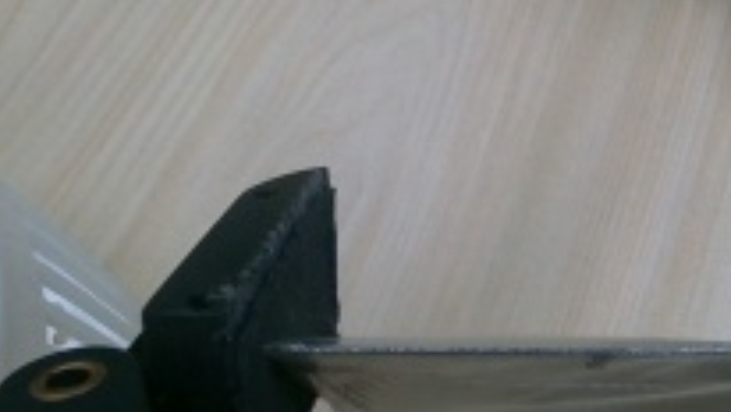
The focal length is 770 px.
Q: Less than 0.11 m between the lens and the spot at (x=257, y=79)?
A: no
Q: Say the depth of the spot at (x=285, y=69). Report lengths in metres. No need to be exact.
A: 0.26 m
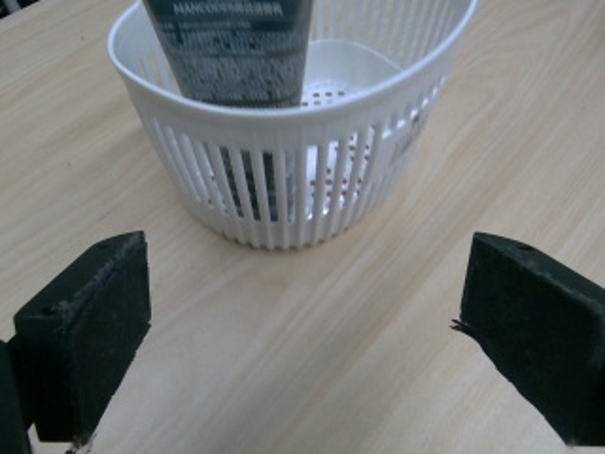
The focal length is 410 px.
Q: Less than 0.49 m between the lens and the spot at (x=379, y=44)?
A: yes
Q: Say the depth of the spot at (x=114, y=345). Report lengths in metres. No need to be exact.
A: 0.08 m
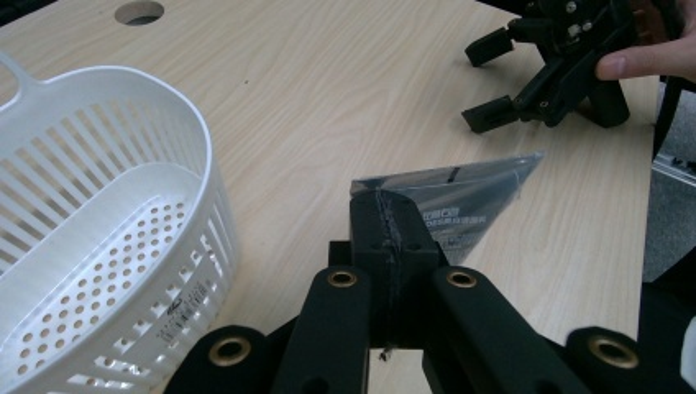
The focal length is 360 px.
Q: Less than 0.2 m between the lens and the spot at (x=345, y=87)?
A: no
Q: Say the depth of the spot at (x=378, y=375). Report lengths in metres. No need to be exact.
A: 0.20 m
